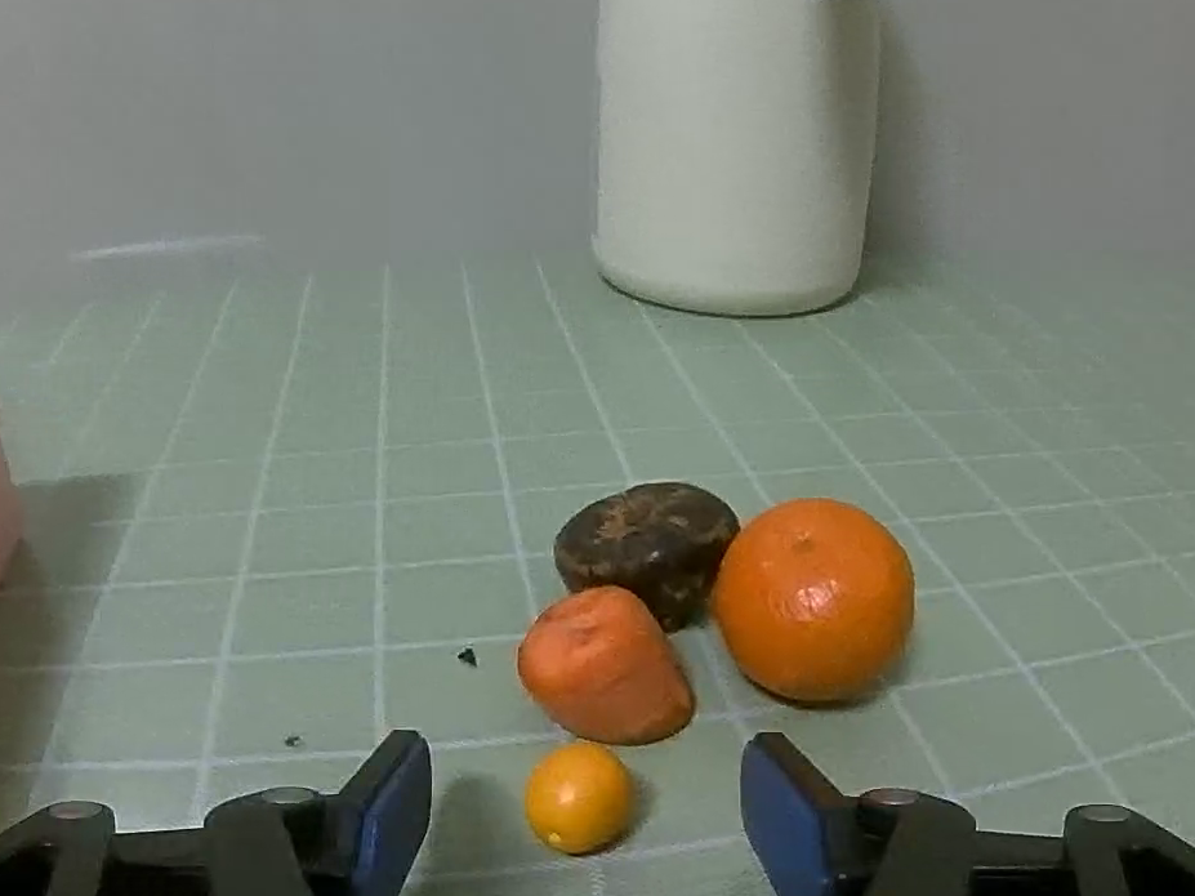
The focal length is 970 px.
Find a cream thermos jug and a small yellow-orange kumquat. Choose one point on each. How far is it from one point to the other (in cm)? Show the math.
Cream thermos jug: pixel (736, 58), depth: about 35.1 cm
Small yellow-orange kumquat: pixel (578, 796), depth: about 16.3 cm
Difference in the image plane: about 24.0 cm
Depth difference = 35.1 - 16.3 = 18.8 cm
Total distance = sqrt(difference in the image plane^2 + depth difference^2) = sqrt(24.0^2 + 18.8^2) = 30.5 cm
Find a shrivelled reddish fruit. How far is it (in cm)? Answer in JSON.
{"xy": [607, 667], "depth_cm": 18.8}
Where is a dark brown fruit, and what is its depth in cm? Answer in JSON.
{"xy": [646, 542], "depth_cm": 21.3}
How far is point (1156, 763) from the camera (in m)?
0.184
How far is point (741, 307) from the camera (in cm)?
40.9
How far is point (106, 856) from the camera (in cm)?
8.3
